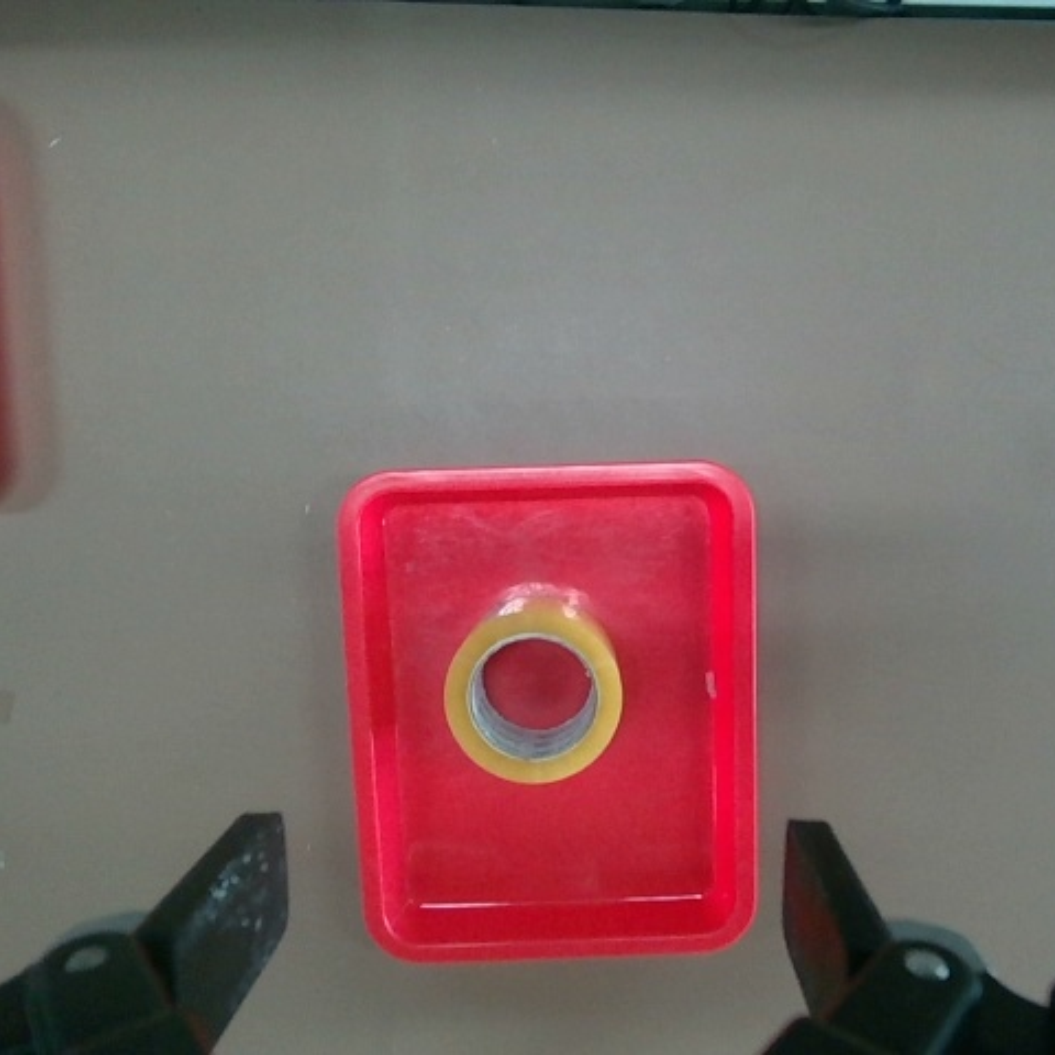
Query: Would the gripper need to open wider for the red tray seen at 625,856 than for the tape?
(A) no
(B) yes
Result: (B)
Query: If you could just squeeze the tape through an opening, would the red tray seen at 625,856 make it through that same opening?
(A) no
(B) yes
Result: (A)
